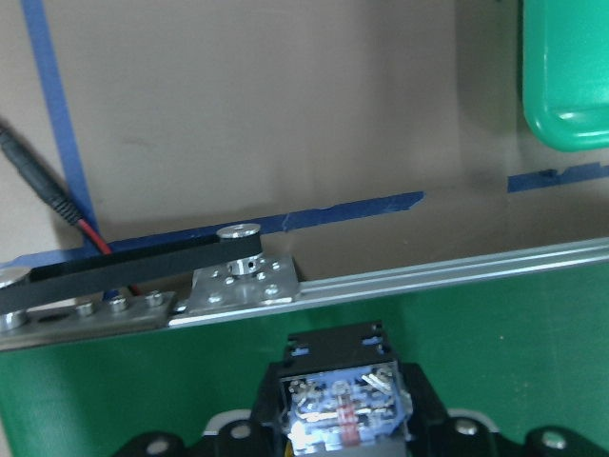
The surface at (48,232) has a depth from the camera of 237 millimeters.
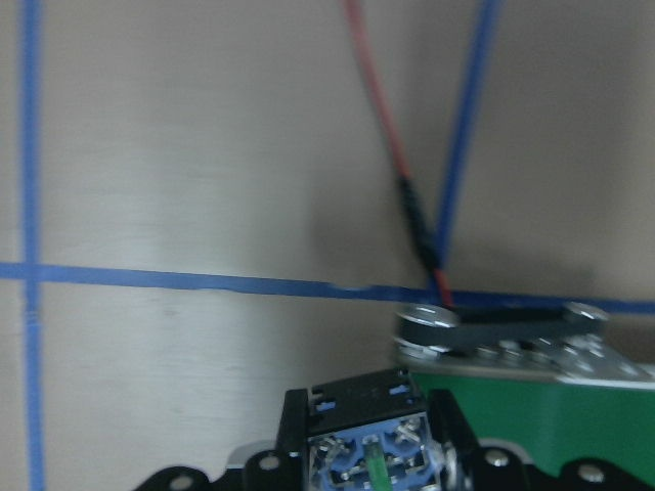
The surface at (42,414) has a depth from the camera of 297 millimeters.
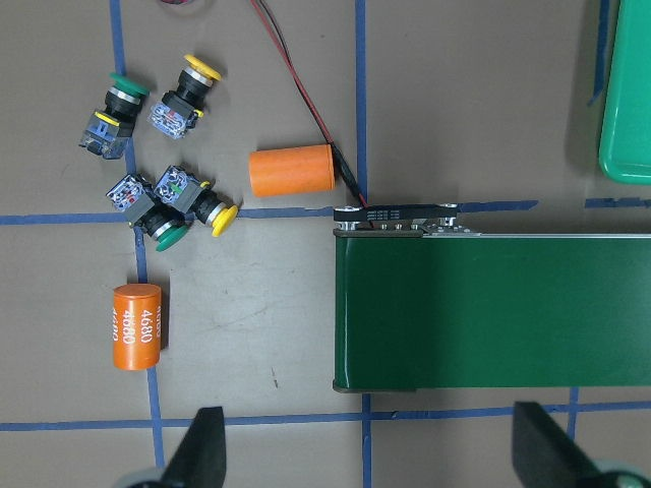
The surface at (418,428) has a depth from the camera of 548 millimeters.
